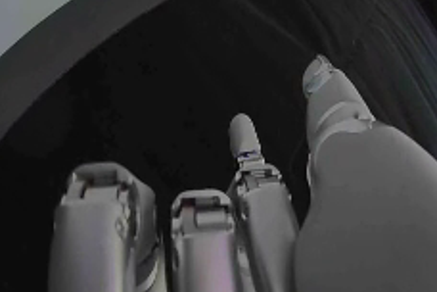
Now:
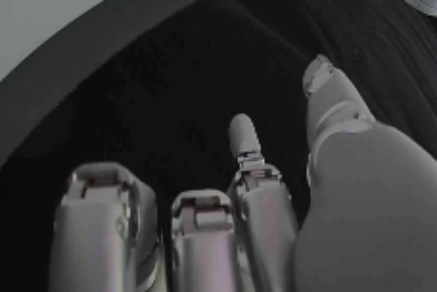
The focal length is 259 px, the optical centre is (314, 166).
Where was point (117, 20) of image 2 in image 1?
[114, 1]
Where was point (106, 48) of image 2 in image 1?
[103, 29]
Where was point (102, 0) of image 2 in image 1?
out of view
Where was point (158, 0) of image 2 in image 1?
out of view
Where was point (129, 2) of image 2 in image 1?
out of view
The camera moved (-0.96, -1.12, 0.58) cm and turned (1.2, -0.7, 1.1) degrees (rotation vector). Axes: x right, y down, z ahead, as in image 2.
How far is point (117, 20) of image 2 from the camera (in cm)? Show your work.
Same point in image 1: (114, 1)
Lens distortion: too large to triangulate
Depth: about 19.5 cm
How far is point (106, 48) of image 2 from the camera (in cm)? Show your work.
Same point in image 1: (103, 29)
Lens distortion: too large to triangulate
Depth: about 20.4 cm
